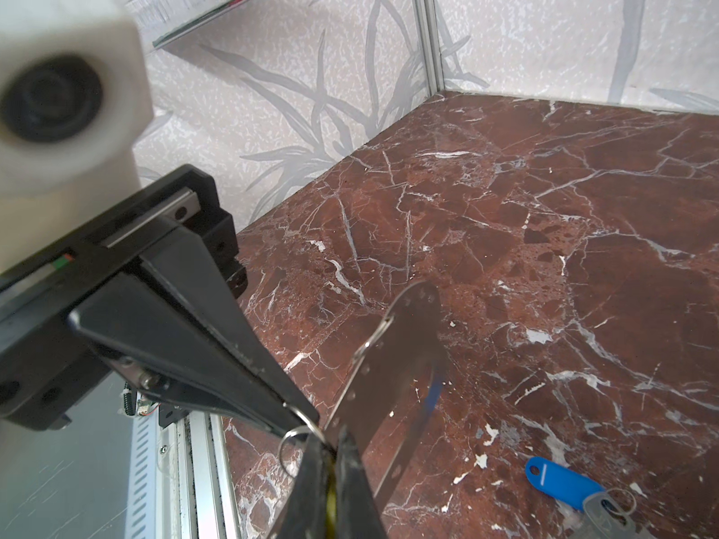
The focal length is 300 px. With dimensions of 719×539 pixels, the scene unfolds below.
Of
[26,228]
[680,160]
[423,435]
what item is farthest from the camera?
[680,160]

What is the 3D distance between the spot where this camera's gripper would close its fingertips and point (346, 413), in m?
0.016

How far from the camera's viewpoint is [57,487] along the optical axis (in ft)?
1.219

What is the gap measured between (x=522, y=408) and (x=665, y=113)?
1.458 feet

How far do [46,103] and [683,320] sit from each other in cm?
41.0

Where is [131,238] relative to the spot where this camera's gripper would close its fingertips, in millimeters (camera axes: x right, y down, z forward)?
(-68, -61, 4)

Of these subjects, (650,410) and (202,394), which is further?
(650,410)

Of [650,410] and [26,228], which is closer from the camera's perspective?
[26,228]

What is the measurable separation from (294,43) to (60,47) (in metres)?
0.711

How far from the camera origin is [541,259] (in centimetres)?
37.1

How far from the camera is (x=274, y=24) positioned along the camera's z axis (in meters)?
0.586

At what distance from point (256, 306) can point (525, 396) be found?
1.232 feet

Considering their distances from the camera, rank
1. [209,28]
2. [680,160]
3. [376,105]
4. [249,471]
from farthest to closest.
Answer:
[376,105]
[209,28]
[680,160]
[249,471]

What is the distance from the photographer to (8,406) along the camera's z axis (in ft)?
0.249

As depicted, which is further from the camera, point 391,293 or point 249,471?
point 391,293

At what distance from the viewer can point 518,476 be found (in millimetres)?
250

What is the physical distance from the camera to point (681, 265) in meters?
0.319

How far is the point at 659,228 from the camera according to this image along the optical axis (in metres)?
0.351

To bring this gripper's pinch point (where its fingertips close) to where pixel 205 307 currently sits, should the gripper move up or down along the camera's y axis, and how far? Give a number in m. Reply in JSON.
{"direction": "up", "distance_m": 0.039}

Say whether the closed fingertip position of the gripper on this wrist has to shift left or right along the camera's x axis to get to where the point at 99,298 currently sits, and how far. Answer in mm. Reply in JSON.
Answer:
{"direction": "left", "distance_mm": 67}

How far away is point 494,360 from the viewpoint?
31.3 centimetres

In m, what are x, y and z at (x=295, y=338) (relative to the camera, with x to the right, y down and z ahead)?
(-0.090, 0.090, 0.411)

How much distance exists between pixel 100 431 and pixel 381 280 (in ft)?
1.531

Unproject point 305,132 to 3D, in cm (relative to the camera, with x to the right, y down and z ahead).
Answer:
(-13.1, -30.2, 71.1)

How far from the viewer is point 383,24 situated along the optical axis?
69.2 centimetres

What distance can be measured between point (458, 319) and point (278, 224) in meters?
0.417

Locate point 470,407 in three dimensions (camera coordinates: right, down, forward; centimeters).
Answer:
(10.0, 11.9, 29.2)
